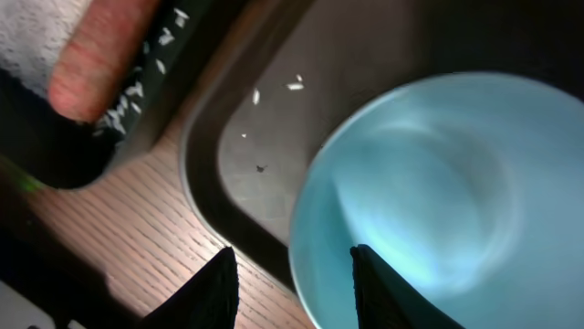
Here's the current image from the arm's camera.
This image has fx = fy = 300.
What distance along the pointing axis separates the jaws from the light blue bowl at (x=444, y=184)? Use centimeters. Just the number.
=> 4.9
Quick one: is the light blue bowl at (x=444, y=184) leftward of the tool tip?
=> nope
